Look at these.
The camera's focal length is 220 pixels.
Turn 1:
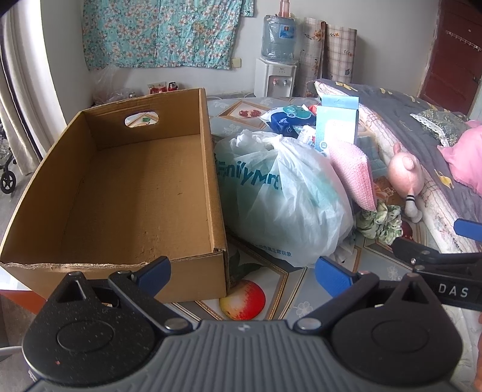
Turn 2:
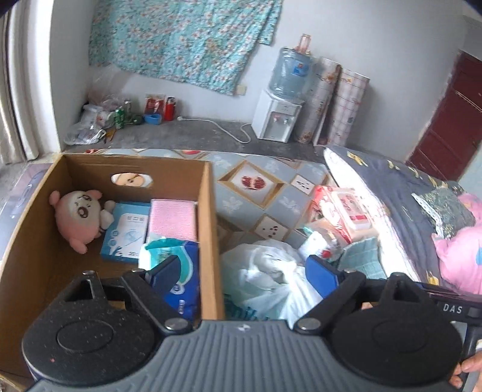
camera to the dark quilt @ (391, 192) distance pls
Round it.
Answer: Around 64 cm.
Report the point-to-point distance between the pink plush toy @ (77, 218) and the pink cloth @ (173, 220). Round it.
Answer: Roughly 17 cm.
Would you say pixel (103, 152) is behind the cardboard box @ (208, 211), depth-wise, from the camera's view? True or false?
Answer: True.
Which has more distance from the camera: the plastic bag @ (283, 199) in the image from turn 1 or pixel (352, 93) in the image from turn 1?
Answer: Pixel (352, 93) in the image from turn 1 is further away.
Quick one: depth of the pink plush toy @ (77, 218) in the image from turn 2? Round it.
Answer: The pink plush toy @ (77, 218) in the image from turn 2 sits about 29 cm away.
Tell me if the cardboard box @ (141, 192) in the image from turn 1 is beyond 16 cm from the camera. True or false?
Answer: True.
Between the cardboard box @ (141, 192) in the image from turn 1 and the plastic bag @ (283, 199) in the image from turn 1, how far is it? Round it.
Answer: Approximately 25 cm.
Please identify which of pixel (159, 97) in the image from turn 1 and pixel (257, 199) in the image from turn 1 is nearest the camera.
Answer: It looks like pixel (257, 199) in the image from turn 1 is nearer.
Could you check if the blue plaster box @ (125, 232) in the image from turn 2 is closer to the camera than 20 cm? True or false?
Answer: False.
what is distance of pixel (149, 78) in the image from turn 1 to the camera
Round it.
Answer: It's about 154 cm away.
